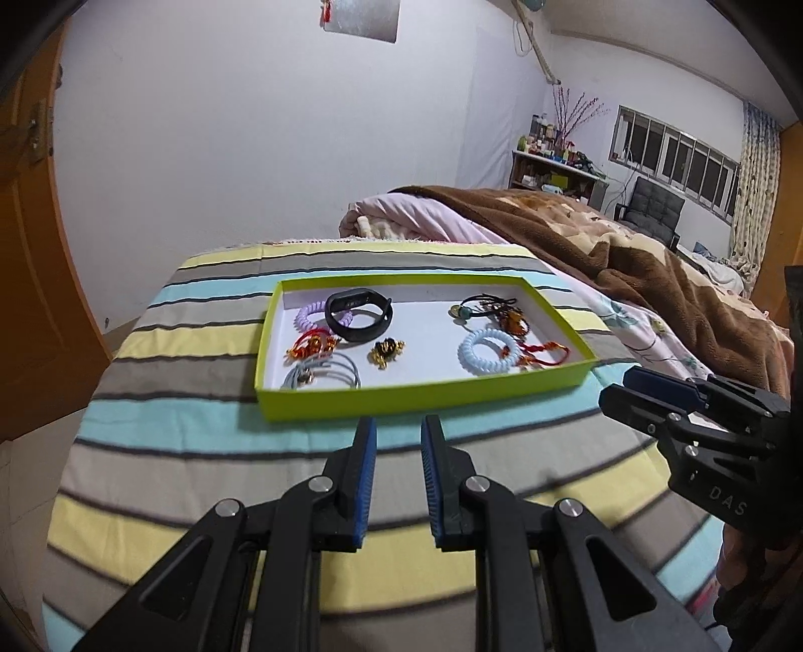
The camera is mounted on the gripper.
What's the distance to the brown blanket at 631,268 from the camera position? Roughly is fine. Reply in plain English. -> About 56 centimetres.
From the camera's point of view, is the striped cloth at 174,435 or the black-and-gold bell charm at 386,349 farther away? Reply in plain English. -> The black-and-gold bell charm is farther.
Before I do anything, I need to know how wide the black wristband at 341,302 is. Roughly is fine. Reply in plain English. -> It measures about 6 centimetres.
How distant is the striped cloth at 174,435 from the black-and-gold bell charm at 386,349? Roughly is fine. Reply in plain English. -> Around 18 centimetres.
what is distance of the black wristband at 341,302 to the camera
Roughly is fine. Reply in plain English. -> The black wristband at 341,302 sits about 28 centimetres away.
